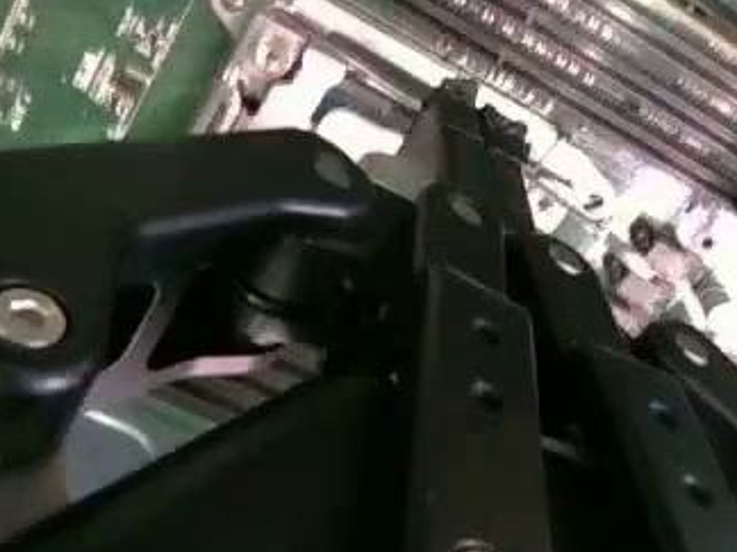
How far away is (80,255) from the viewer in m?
0.081

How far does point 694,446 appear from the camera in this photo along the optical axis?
8.9 centimetres

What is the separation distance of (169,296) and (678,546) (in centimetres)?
5.5

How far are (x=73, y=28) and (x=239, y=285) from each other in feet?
0.352

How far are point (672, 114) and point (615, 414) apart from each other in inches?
4.83

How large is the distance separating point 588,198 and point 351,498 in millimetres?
148

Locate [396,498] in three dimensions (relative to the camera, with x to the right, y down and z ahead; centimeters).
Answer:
(0.2, 1.7, 7.1)

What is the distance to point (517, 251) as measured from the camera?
0.121 meters

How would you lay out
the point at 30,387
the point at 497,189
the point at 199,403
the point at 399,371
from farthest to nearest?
the point at 199,403 → the point at 497,189 → the point at 399,371 → the point at 30,387

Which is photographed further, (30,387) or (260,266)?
(260,266)

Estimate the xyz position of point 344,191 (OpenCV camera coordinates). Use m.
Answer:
(-0.003, -0.010, 0.110)

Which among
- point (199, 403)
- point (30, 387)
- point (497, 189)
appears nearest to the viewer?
point (30, 387)

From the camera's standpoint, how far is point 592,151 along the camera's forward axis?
7.93 inches

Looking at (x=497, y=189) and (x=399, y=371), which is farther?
(x=497, y=189)

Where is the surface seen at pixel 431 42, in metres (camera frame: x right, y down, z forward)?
(0.013, -0.049, 0.186)

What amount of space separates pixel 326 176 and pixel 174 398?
5.93 inches

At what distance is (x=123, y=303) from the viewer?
0.094 meters

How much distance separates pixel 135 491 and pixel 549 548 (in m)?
0.031

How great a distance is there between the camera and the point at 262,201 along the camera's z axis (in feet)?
0.332

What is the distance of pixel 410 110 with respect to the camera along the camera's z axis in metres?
0.193

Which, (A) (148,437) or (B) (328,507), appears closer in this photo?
(B) (328,507)

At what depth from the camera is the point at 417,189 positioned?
0.127m

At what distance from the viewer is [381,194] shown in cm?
12.0
